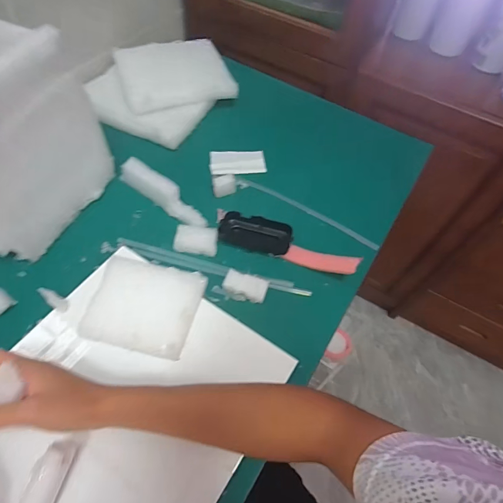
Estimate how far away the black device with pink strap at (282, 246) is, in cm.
52.5
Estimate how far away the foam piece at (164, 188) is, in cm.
55.6
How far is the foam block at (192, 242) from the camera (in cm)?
52.3
